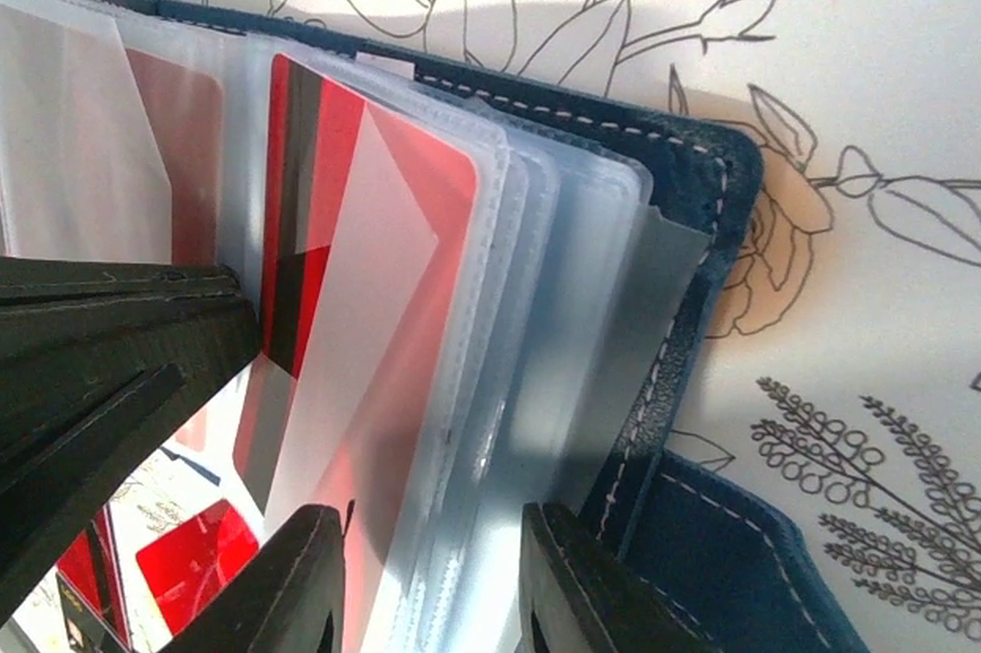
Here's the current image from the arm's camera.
From the fingertips, how far forward (along the gripper axis) is the red card located at column 199, row 555 (mm)? A rough figure will do. Number only. -> 61
If the gripper were to line up with the red card located at column 199, row 555, would it shift left or right? -> left
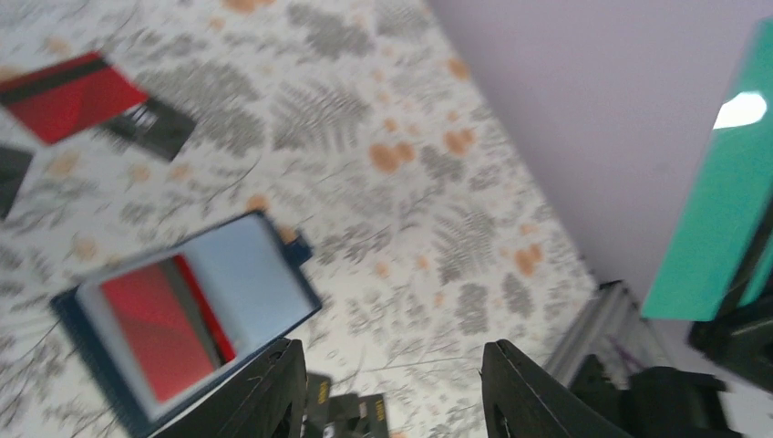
From the fingertips, how far forward (along the gripper axis) is the red credit card located at column 66, row 98 (mm)? A rough figure will do. Number only. -> 228
If the gripper were to line up with the red credit card located at column 66, row 98, would it shift left or right? -> left
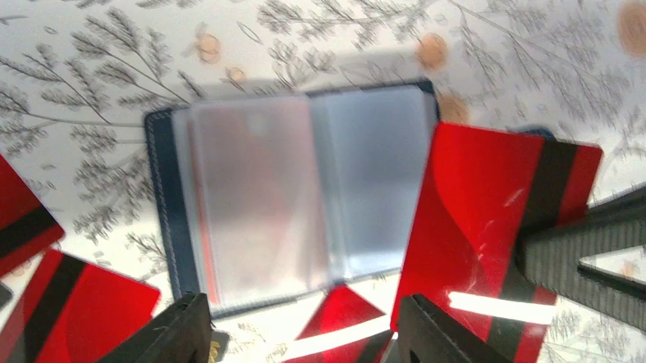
From the fingertips, how far forward (along the gripper axis) is the red credit card located at column 4, row 226 (mm)? A rough figure will do. Number only. -> 56
If the gripper were to line up with the red credit card located at column 4, row 226, would it shift left or right? -> left
